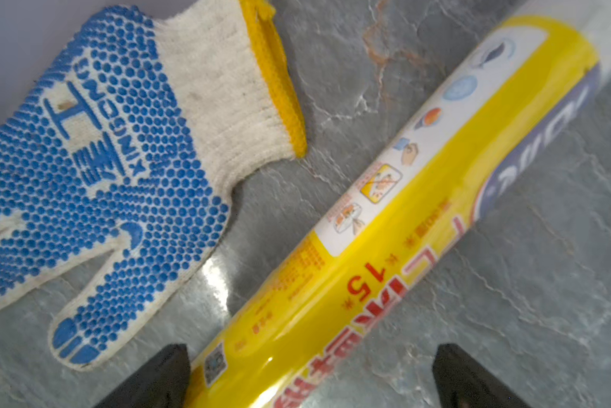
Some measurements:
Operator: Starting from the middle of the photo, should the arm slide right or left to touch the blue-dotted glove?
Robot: left
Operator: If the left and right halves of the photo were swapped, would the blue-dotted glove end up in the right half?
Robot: yes
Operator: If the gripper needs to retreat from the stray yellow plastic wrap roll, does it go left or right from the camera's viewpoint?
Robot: left
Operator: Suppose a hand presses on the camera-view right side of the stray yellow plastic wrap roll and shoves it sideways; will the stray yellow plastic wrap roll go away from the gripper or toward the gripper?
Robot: toward the gripper
